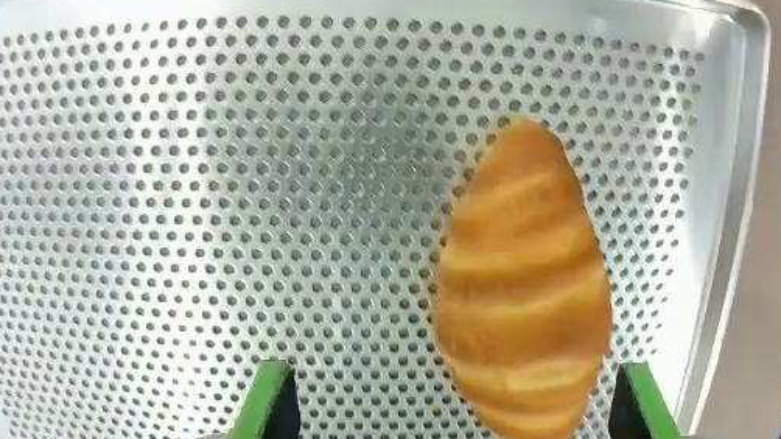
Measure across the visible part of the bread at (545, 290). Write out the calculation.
Real span ≈ 6.3 cm
Edge pixels: (437, 290), (609, 290)
Apparent span = 609 - 437 = 172 px
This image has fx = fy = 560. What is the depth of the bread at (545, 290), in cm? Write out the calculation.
Distance from the camera = focal length * real span / apparent span = 560 * 6.3 / 172 = 20.5 cm
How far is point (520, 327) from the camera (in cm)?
19.3
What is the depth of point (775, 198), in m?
0.248
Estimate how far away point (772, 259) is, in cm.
25.7
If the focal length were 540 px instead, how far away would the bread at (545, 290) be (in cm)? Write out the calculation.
Distance from the camera = focal length * real span / apparent span = 540 * 6.3 / 172 = 19.8 cm
